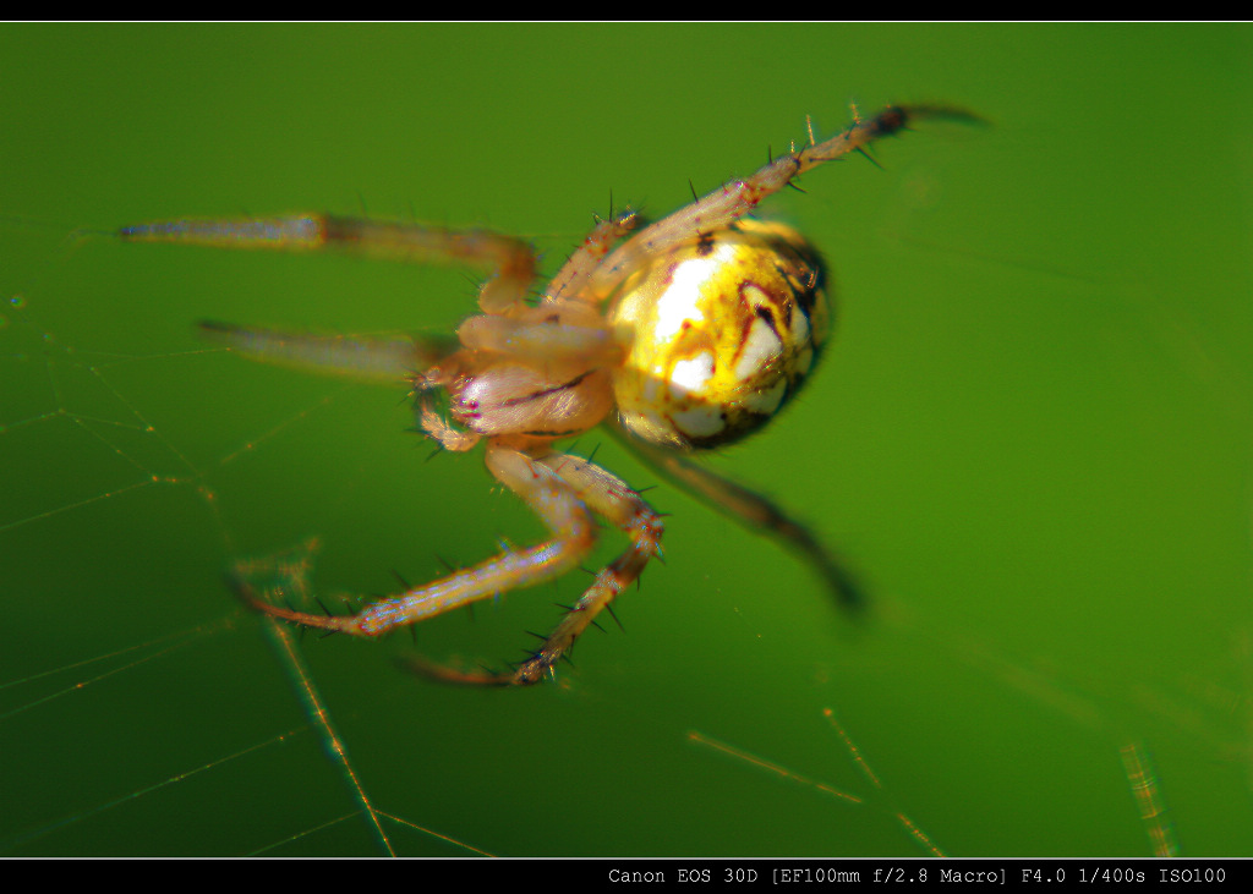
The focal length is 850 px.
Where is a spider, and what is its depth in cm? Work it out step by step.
Position in the image: (581, 368)
Edges: (237, 575), (970, 118)
Size in pixels = sqrt((970 - 237)**2 + (575 - 118)**2) = 864 px
True size ~ 1.7 cm
Distance from the camera = focal length * true size / size in pixels = 850 * 1.7 / 864 = 1.7 cm
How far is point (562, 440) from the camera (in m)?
0.02
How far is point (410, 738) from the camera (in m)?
0.02
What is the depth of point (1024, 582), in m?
0.02
